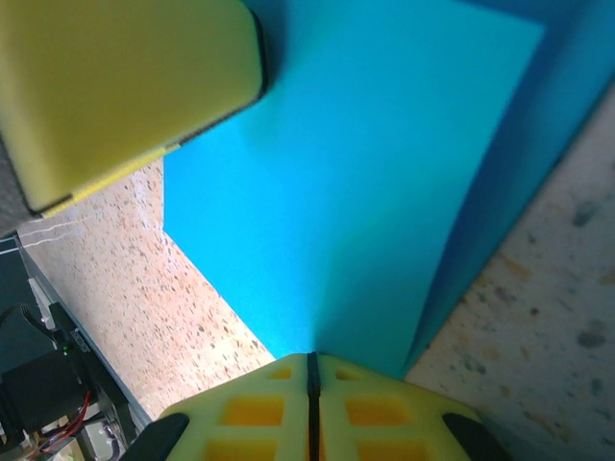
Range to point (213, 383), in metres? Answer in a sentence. From the lens, point (213, 383) is about 0.152 meters away.
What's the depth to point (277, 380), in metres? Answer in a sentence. From the look of it, point (277, 380) is 0.075 meters from the camera.
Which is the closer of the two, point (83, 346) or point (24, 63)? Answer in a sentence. Between point (83, 346) and point (24, 63), the one more in the foreground is point (24, 63).
